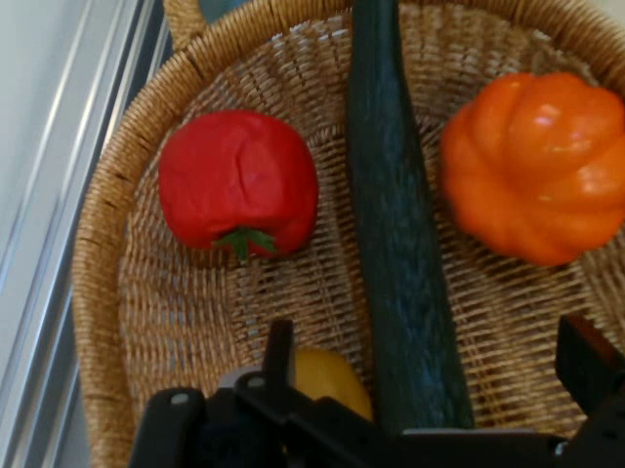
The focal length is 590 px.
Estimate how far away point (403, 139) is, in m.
0.253
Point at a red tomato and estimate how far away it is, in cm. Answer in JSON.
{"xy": [240, 179], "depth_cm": 26.5}
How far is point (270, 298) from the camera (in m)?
0.312
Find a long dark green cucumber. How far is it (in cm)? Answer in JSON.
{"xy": [396, 225], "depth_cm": 24.9}
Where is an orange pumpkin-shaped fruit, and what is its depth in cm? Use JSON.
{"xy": [538, 161], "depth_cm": 22.5}
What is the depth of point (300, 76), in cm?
32.3
